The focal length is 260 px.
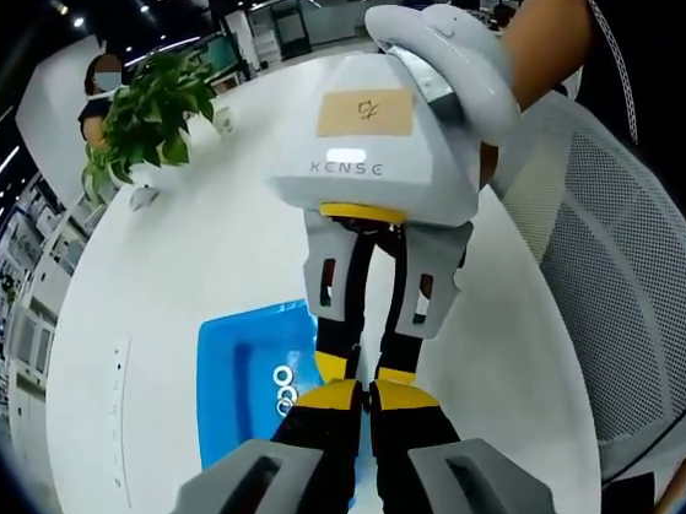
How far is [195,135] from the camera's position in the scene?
79.1 centimetres

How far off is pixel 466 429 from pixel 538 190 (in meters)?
0.296

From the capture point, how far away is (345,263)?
13.7 centimetres

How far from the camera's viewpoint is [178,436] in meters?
0.196

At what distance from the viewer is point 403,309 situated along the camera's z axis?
0.129m

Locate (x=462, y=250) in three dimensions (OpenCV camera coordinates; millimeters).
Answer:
(58, -3, 116)

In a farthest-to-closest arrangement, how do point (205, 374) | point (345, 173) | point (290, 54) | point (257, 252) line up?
point (290, 54) > point (257, 252) > point (205, 374) > point (345, 173)

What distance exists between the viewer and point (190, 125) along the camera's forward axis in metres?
0.958

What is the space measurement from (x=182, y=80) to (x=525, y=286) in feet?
2.254

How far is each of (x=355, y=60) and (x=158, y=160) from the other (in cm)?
53.1

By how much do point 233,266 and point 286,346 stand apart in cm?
14.4

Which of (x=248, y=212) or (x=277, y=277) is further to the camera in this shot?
(x=248, y=212)

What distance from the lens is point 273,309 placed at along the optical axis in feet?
0.685

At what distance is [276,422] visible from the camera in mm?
194

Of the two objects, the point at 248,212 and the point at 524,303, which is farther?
the point at 248,212

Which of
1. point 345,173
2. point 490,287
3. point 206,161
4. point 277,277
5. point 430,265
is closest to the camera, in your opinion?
point 345,173

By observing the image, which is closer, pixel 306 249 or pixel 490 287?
pixel 490 287

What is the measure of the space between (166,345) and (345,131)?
350 mm

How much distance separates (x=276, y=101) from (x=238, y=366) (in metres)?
0.834

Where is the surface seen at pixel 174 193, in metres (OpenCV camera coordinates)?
(-0.413, -0.157, 0.524)

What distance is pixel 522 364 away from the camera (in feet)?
0.570

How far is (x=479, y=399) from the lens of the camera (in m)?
0.169

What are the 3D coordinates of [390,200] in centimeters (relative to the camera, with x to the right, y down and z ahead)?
(1.2, -1.5, 6.5)
